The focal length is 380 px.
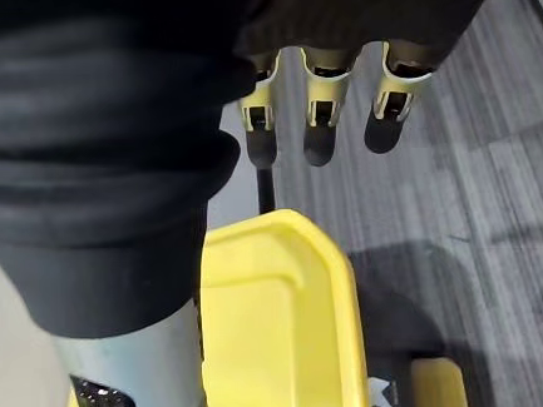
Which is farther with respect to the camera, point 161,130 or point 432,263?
point 432,263

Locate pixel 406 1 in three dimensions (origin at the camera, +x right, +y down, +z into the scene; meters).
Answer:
(0.025, -0.037, 0.075)

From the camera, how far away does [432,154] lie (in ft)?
2.370

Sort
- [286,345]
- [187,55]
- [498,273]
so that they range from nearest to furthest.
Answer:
[187,55], [286,345], [498,273]

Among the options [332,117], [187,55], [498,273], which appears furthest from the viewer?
[498,273]

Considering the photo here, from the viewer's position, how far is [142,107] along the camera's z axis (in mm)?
44

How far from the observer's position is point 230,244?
33.5 centimetres

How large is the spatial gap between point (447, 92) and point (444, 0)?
0.754 meters

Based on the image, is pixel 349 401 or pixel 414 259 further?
pixel 414 259

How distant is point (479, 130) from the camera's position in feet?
2.241

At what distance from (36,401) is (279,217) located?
346 millimetres

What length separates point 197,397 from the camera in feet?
0.228

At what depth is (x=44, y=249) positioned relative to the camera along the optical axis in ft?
0.165

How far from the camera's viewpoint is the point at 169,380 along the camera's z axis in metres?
0.063

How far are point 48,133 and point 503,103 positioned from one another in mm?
775

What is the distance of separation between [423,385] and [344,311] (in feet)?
1.179

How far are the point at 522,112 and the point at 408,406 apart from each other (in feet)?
1.677

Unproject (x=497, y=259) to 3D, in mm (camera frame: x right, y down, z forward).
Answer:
(348, 88, 588)

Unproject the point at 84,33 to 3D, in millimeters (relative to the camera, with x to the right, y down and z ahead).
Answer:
(-19, -17, 40)

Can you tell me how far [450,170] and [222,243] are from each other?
1.672 feet

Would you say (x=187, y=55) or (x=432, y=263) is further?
(x=432, y=263)

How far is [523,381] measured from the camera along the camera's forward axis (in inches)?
19.96

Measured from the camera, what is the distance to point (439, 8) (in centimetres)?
8.0
